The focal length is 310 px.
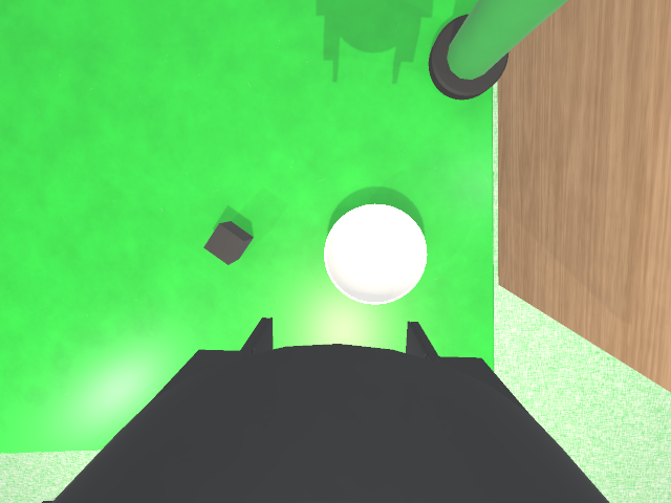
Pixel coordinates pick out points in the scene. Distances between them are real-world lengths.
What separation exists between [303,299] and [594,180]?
70.0cm

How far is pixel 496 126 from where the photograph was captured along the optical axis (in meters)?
1.126

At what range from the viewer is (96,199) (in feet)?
1.484

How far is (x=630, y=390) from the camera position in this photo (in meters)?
1.270

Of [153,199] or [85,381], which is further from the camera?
[85,381]

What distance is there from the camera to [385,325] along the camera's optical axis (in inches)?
18.07

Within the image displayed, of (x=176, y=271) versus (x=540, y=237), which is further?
(x=540, y=237)

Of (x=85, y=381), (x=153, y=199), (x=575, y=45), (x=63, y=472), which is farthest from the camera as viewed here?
(x=63, y=472)

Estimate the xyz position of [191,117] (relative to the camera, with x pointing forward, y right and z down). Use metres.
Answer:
(0.424, -0.195, -0.181)

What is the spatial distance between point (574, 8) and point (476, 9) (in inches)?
27.14

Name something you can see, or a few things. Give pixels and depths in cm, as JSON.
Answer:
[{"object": "block", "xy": [228, 242], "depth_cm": 41.0}, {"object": "bowl", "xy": [375, 254], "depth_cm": 43.7}]

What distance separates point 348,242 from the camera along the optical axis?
1.428 feet

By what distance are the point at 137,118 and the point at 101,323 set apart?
1.028ft

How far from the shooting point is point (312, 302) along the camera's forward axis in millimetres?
460

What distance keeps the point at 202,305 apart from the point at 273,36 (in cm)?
38.3

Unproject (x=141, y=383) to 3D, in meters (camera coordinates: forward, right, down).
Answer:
(0.502, -0.311, 0.211)

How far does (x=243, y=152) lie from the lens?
428 mm

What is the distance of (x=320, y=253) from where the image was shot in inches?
17.56
